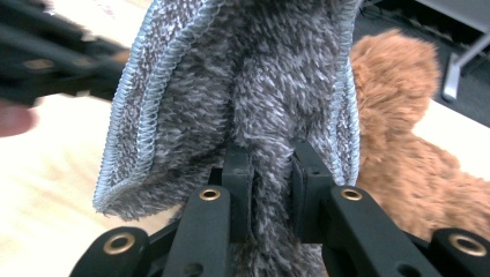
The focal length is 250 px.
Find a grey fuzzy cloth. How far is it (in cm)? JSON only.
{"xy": [237, 75], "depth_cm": 8.6}
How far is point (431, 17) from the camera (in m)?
1.831
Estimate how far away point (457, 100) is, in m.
1.493
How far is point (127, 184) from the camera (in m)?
0.090
